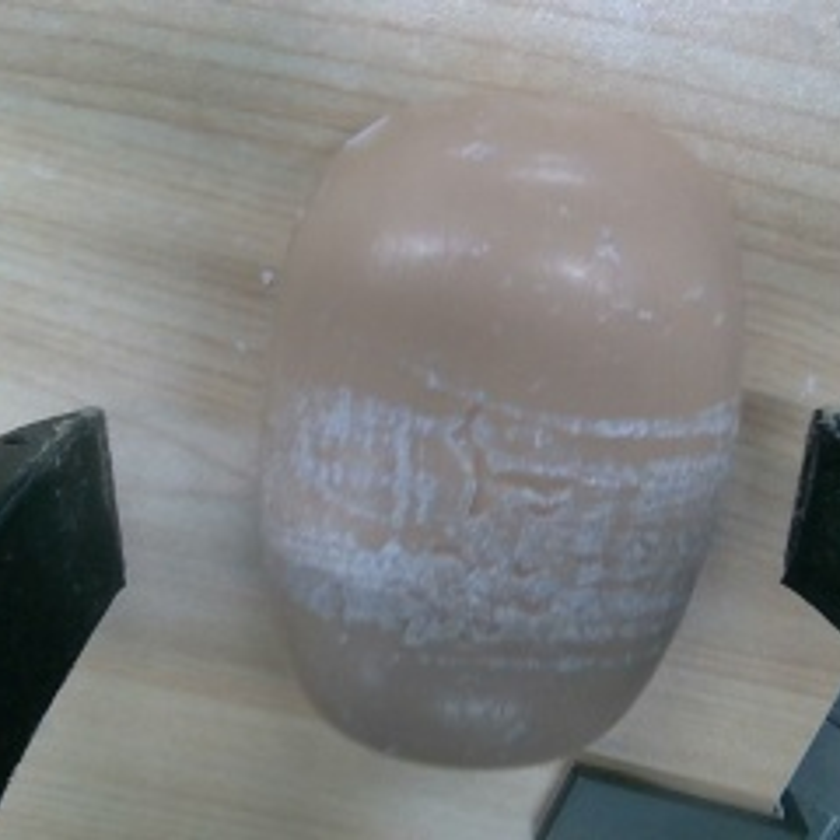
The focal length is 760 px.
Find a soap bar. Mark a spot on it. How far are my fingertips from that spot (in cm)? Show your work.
Where the fingertips would meet: pixel (471, 463), depth ≈ 11.2 cm
Soap bar: pixel (502, 439), depth ≈ 7.9 cm
Forward = object depth - fingertip depth = 7.9 - 11.2 = -3.3 cm
Right of the fingertips ≈ 0.1 cm
Down from the fingertips ≈ -0.4 cm
Distance = sqrt(forward^2 + right^2 + down^2) = sqrt((-3.3)^2 + 0.1^2 + (-0.4)^2) = 3.3 cm
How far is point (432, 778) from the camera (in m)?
0.137
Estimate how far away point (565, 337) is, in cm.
7.7
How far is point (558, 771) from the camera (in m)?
0.135
